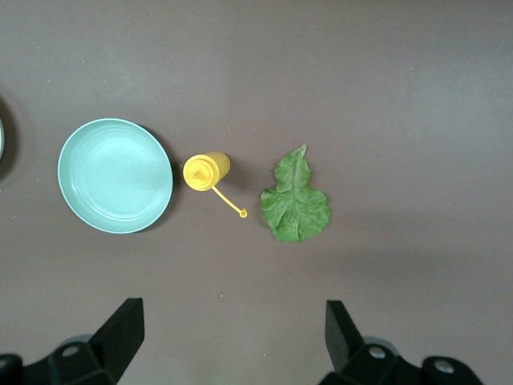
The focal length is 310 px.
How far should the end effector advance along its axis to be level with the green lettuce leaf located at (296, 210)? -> 381 millimetres
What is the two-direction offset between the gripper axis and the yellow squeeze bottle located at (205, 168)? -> left by 54 millimetres, up by 64 millimetres
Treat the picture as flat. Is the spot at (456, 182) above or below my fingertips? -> above
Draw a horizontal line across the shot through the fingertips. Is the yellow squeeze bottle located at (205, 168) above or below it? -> above
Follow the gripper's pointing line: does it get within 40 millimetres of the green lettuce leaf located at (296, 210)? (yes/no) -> no
